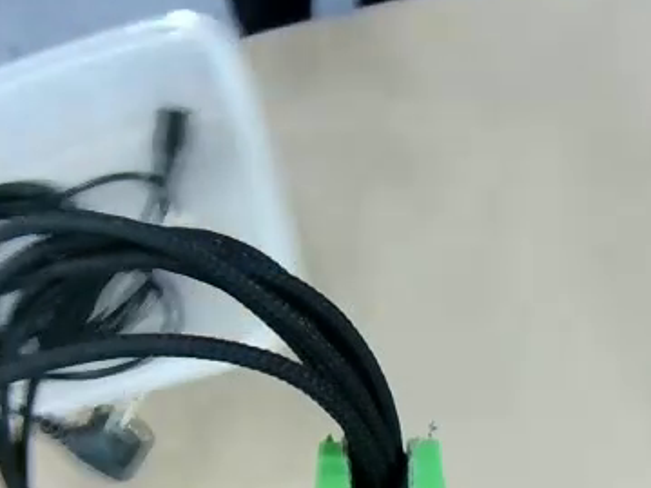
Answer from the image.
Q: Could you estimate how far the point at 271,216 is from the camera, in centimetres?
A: about 35.5 cm
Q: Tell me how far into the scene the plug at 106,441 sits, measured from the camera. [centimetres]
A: about 32.7 cm
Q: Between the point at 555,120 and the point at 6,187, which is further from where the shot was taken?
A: the point at 555,120
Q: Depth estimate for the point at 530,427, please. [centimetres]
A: about 44.1 cm
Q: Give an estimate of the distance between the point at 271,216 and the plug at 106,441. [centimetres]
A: about 15.0 cm
